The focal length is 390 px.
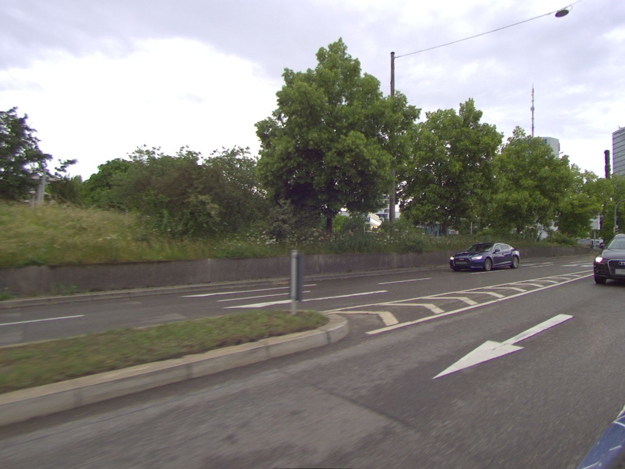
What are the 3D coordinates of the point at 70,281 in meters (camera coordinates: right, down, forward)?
(-7.10, 1.32, 11.41)

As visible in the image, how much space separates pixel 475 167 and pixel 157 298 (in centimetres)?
2106

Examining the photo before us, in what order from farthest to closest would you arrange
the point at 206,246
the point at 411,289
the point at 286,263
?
the point at 286,263
the point at 206,246
the point at 411,289

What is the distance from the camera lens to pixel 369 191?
2045cm

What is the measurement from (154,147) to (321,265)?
11.9 m

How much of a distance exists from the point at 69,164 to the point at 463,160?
3921 cm

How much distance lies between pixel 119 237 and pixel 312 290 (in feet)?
22.4

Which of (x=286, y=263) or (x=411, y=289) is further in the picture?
(x=286, y=263)

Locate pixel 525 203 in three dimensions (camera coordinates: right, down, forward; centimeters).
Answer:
(1542, -220, 2802)

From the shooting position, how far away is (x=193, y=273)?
13.6 meters

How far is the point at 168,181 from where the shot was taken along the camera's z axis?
1587 centimetres

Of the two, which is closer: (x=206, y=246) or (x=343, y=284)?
(x=343, y=284)

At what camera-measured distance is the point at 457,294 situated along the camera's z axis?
32.3 ft

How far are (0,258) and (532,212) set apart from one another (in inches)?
1230

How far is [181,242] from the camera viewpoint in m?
14.3

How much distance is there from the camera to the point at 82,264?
38.2ft

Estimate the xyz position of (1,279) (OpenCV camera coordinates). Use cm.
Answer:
(-836, 117, 1049)

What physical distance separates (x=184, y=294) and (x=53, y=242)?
4.32 metres

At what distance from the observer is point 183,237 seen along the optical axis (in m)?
14.9

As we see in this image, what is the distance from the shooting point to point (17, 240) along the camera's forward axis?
11367 mm

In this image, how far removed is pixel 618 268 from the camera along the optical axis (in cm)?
1138

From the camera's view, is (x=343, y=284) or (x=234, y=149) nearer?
(x=343, y=284)

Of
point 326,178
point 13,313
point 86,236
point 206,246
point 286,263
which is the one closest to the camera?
point 13,313
